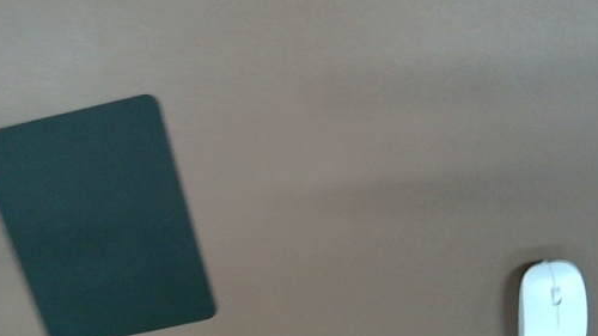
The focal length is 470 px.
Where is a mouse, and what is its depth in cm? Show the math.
Pixel: (551, 316)
Edge pixels: (518, 316), (587, 316)
Apparent size = 587 - 518 = 69 px
Actual size ~ 6.2 cm
Depth = focal length * actual size / apparent size = 470 * 6.2 / 69 = 42.2 cm
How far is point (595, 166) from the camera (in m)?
0.401
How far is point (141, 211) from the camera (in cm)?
40.0
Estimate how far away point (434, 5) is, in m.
0.366
